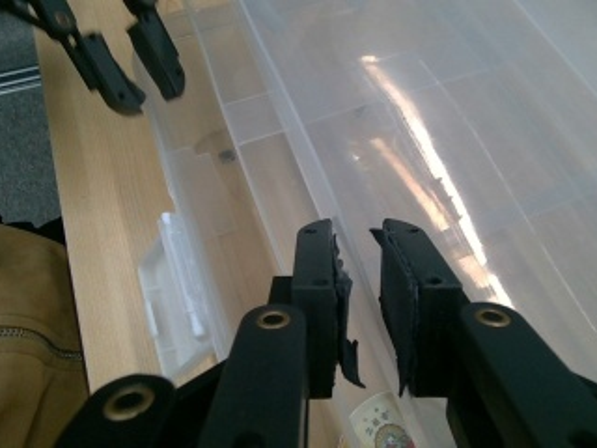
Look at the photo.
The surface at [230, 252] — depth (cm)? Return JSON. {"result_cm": 29.0}
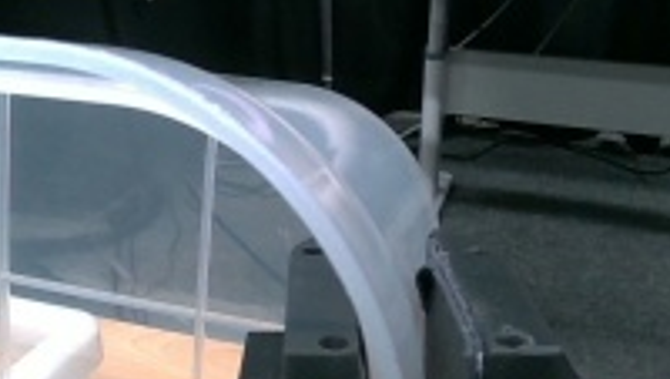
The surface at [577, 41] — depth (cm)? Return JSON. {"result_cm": 177.2}
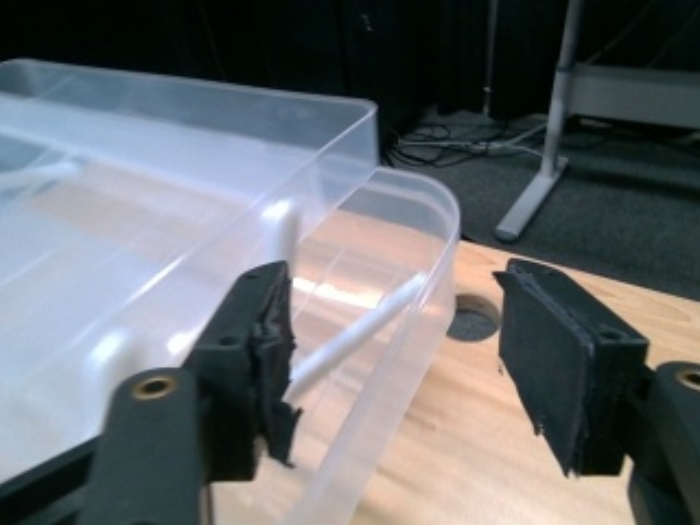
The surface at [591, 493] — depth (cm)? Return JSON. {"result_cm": 25.2}
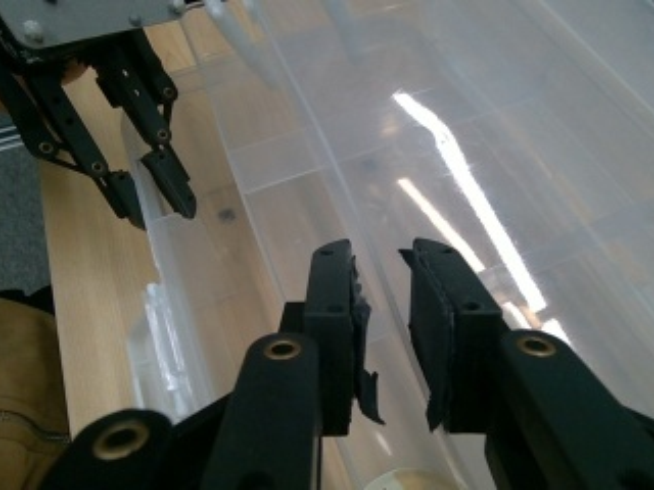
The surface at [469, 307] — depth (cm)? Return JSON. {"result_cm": 7.6}
